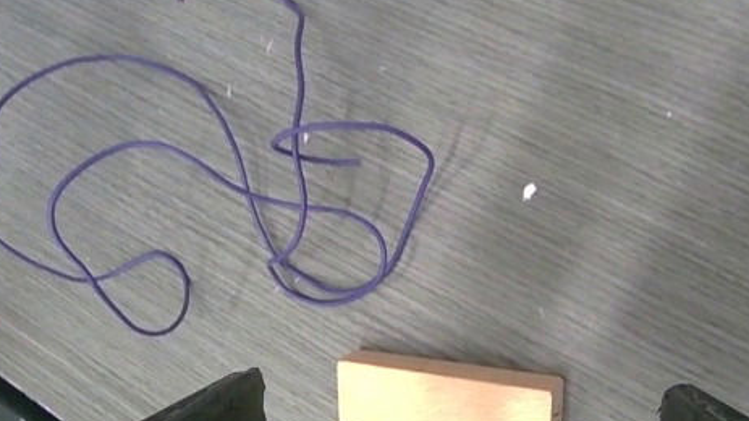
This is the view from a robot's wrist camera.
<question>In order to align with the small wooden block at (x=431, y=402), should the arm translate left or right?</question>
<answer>left</answer>
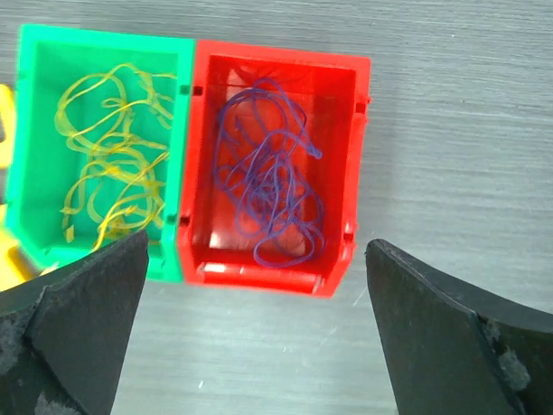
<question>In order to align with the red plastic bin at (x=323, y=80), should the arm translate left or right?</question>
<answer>right</answer>
